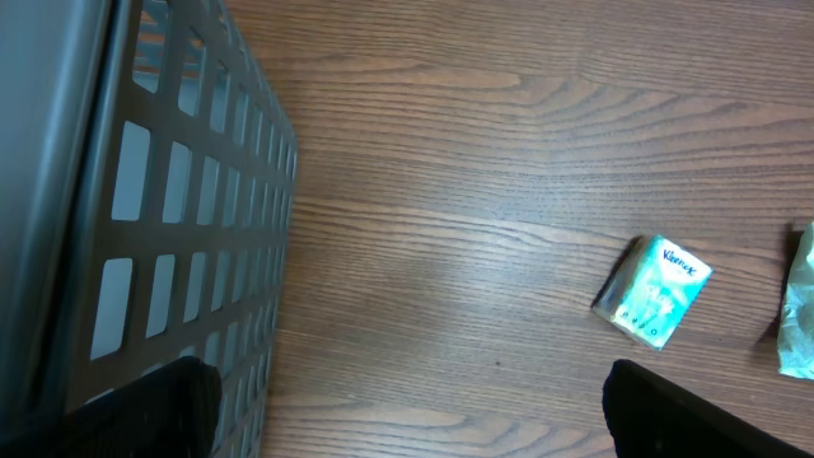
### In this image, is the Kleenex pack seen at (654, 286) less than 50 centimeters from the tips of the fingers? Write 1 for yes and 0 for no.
1

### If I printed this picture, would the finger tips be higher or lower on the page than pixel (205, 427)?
higher

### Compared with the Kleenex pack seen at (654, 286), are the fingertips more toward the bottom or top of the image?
bottom

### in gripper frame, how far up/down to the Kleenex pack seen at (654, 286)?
10.0 centimeters down

